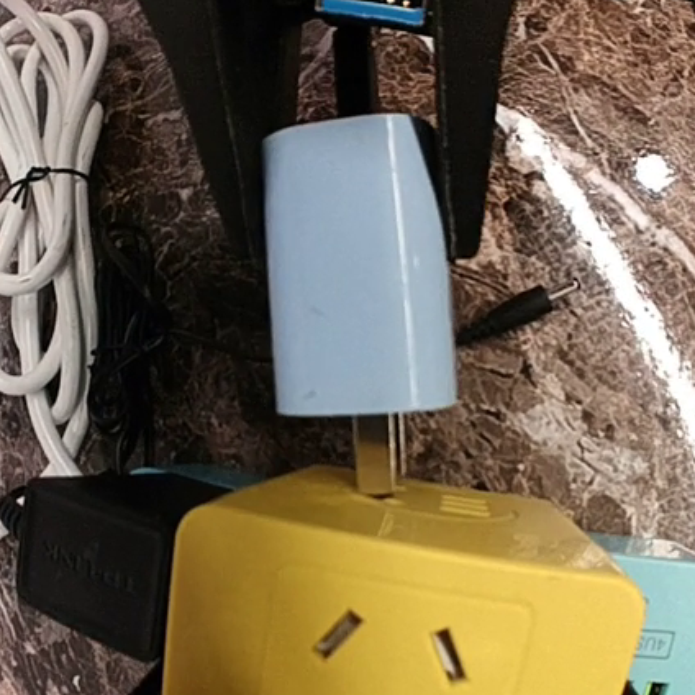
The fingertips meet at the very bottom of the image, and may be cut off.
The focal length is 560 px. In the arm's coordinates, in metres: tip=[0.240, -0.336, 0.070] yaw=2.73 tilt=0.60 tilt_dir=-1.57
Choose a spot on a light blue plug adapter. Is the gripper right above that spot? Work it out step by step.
Light blue plug adapter: at (689, 592)
Where the gripper would land: (341, 679)
Gap right in the image ≈ 0.072 m
Gap up in the image ≈ 0.007 m
Image right, in the arm's axes = (cos(yaw), sin(yaw)) = (cos(2.73), sin(2.73)) = (-0.916, 0.400)
Image up, in the arm's axes = (-sin(yaw), cos(yaw)) = (-0.400, -0.916)
Move = gap right × image right + gap up × image up = 0.072 × (-0.916, 0.400) + 0.007 × (-0.400, -0.916) = (-0.069, 0.022) m
Goal = tip + move = (0.240, -0.336) + (-0.069, 0.022) = (0.171, -0.314) m
Length of the move = √((-0.069)² + 0.022²) = 0.072 m
Lined up (within 0.02 m)? 0.072 ≥ 0.02, so no
